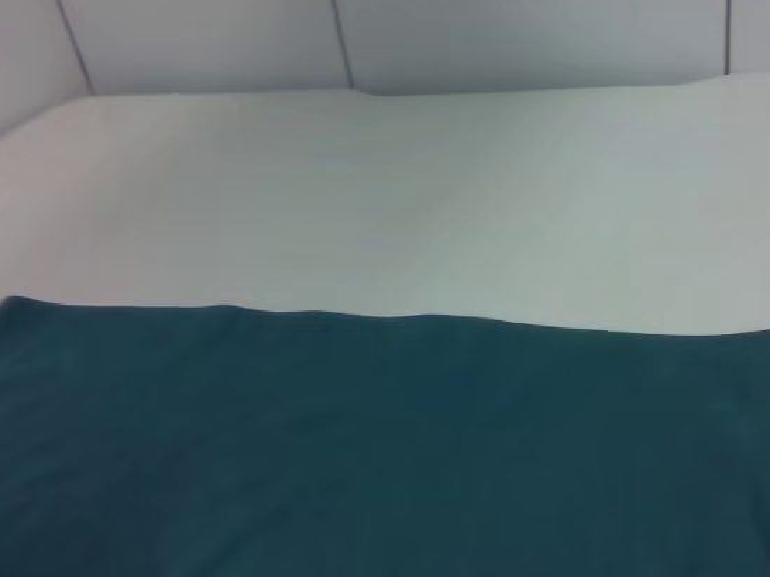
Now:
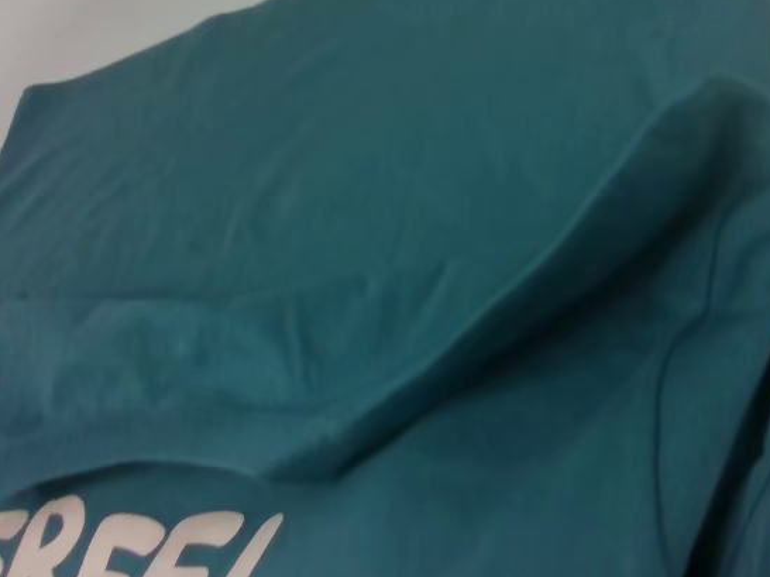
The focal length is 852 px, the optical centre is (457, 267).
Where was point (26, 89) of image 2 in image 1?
[8, 296]
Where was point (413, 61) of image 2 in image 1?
[410, 465]
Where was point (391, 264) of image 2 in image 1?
out of view
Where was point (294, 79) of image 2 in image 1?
[283, 422]
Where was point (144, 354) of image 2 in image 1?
out of view
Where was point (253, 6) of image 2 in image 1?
[268, 310]
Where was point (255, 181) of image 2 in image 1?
[205, 536]
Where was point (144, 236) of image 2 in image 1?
[63, 549]
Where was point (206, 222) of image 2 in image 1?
[136, 566]
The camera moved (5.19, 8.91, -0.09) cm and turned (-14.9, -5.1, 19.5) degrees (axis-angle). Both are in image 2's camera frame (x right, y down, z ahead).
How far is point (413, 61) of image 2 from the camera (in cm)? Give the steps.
Same point in image 1: (410, 465)
Lens distortion: small
Without the rotation = (410, 465) rotated by (14.9, 5.1, -19.5) degrees = (515, 236)
Shift in y = 236 - 61 = 175 px
Pixels from centre = 236 - 267 = -31 px
Depth = (focal length * move down - pixels from centre * move ahead) / shift = (852 * 8.91 - (-31) * (-0.09)) / 175 = (7591.32 - 2.79) / 175 = 7588.53 / 175 = 43.4 cm
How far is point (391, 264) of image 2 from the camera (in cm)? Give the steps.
Same point in image 1: out of view, so can't triangulate
Depth: about 34.6 cm
